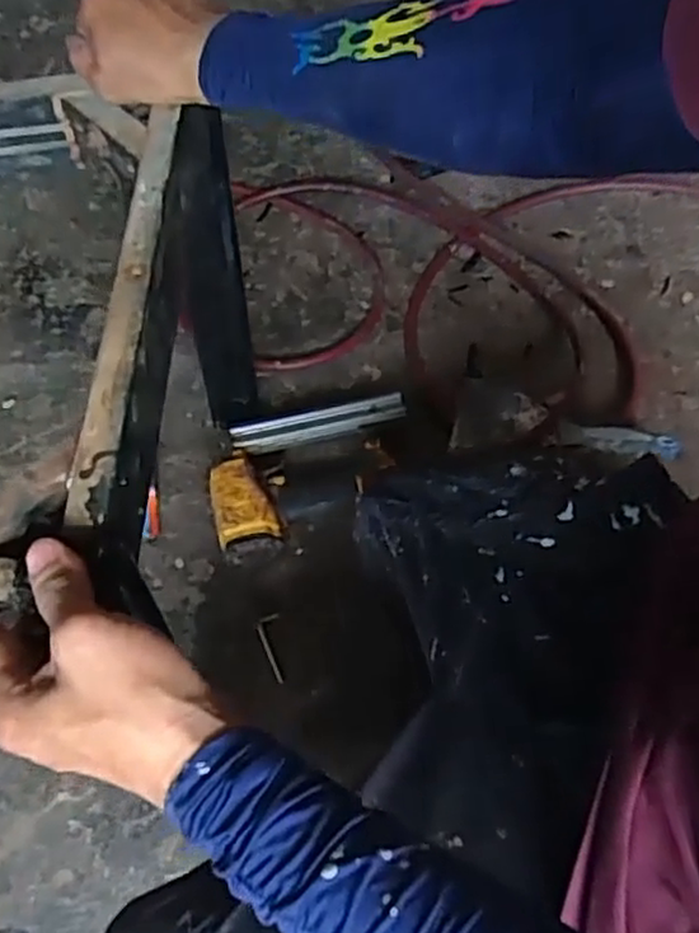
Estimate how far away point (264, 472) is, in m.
0.827
